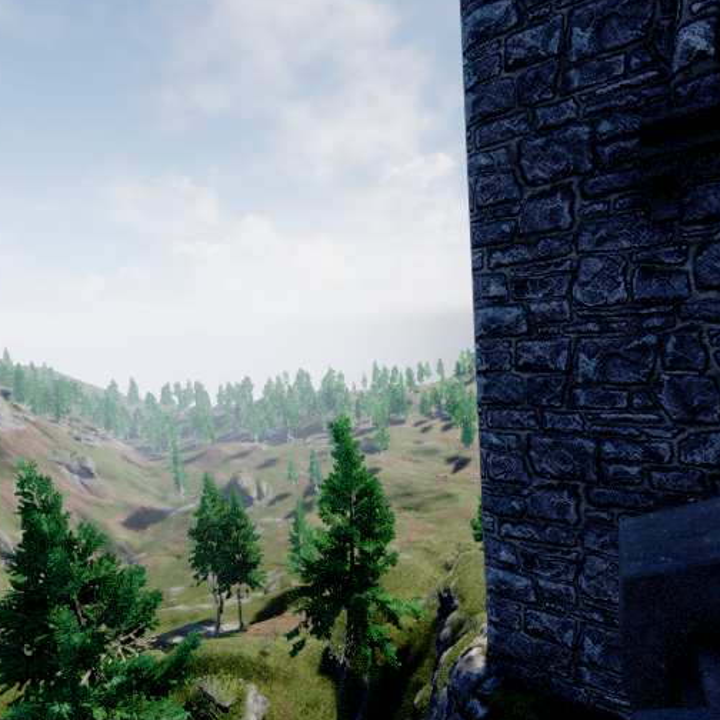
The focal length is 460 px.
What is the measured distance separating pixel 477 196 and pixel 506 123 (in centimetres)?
118

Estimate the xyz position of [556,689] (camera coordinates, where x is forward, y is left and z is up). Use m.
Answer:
(8.26, -3.61, -6.09)

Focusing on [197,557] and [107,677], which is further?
[197,557]

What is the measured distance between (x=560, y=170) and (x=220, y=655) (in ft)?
75.6

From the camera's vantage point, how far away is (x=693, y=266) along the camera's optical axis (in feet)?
22.2

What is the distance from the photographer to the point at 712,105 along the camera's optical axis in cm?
611

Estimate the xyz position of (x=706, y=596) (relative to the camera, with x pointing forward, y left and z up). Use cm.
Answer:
(399, -301, -207)

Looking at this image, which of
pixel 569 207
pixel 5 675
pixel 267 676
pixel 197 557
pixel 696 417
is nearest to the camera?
pixel 696 417

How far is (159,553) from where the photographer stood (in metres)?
73.8

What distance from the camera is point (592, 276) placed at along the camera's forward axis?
745cm

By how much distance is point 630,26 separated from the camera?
695 cm

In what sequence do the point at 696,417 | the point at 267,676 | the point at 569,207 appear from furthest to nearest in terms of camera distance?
the point at 267,676
the point at 569,207
the point at 696,417

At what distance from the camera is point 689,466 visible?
696 centimetres

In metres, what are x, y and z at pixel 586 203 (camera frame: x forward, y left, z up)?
(7.41, -3.53, 2.42)

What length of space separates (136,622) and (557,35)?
1476 cm

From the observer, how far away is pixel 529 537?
27.2 ft

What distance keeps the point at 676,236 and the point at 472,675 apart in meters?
8.53

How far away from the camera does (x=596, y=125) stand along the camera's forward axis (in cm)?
727

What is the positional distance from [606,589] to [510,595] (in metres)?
1.68

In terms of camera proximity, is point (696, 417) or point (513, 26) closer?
point (696, 417)

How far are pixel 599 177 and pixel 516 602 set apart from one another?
24.6ft

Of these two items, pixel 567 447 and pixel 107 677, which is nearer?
pixel 567 447

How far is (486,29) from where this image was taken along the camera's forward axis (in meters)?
8.00
